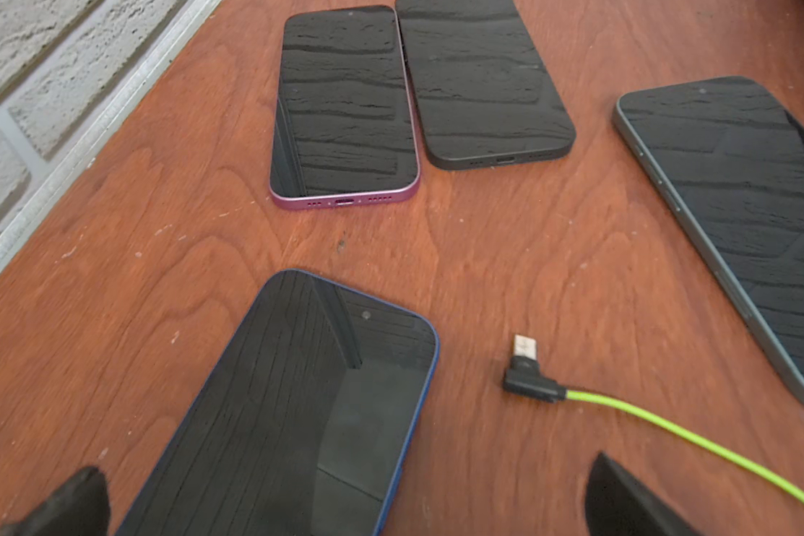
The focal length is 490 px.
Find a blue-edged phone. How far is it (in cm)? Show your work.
Location: (290, 431)
Edge pixels: (172, 438), (385, 516)
Span in pixels = sqrt((385 - 172)**2 + (516 - 438)**2) = 227 px
Physical span ~ 7.6 cm
Distance = focal length * physical span / span in pixels = 490 * 7.6 / 227 = 16.4 cm
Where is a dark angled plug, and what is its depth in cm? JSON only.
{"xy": [530, 379], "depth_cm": 16.4}
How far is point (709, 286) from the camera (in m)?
0.19
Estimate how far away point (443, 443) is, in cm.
16.1
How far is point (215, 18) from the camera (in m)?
0.38
